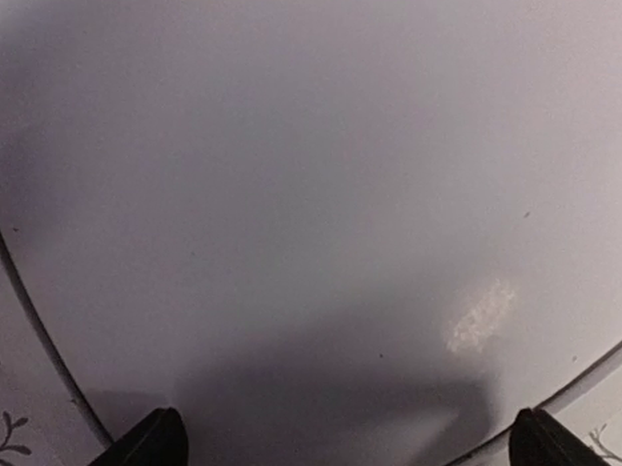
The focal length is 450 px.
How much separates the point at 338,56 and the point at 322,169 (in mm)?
28

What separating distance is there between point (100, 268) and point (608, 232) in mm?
132

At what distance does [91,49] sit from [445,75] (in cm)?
8.8

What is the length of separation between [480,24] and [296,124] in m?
0.05

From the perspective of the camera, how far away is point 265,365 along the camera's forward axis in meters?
0.10

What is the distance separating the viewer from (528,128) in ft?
0.34

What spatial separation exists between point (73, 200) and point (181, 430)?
0.06 meters

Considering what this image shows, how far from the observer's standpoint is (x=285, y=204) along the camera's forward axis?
0.10 meters

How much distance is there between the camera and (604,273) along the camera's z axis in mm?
108

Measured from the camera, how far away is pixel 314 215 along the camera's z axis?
103mm

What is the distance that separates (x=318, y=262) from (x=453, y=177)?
0.04 meters

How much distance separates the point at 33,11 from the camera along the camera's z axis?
0.10 m

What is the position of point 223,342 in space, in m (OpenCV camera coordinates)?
(-0.020, 0.025, 0.102)

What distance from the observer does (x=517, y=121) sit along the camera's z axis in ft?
0.34

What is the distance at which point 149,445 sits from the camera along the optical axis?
0.268 feet

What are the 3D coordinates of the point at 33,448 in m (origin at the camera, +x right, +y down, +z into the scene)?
(-0.081, 0.063, 0.106)

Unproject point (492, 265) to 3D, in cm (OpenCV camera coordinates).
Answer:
(4.4, 0.8, 10.6)

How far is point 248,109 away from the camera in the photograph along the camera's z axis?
102mm
